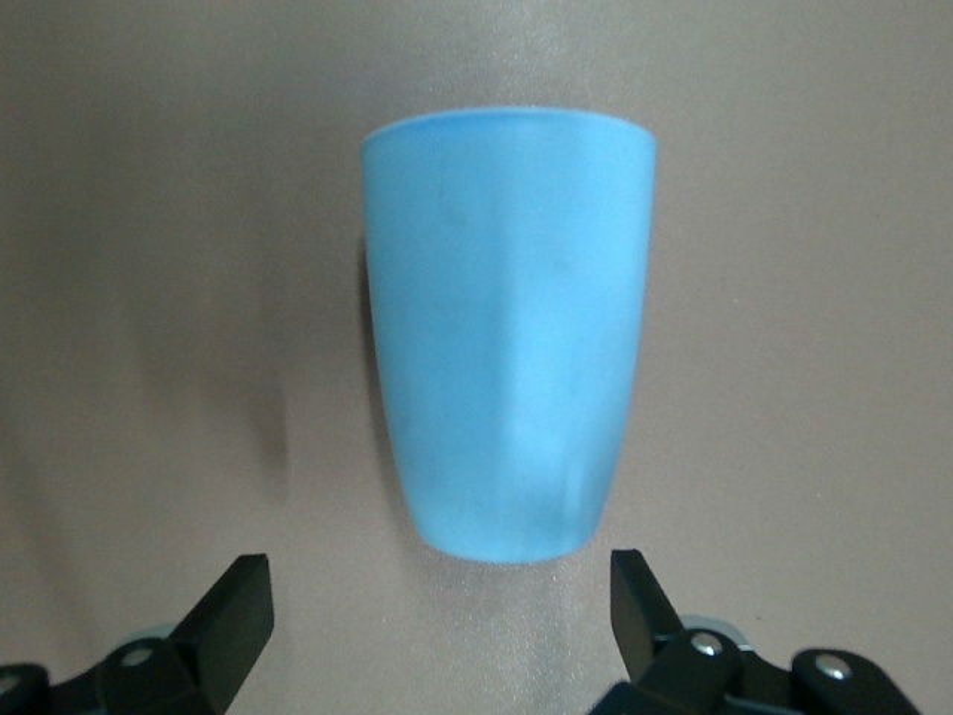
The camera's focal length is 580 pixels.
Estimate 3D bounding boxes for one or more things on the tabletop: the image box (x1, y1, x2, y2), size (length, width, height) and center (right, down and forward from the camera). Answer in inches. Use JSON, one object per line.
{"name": "blue plastic cup", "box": [362, 107, 655, 563], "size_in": [4.8, 3.4, 2.8], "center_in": [0.6, -0.4, 6.3]}

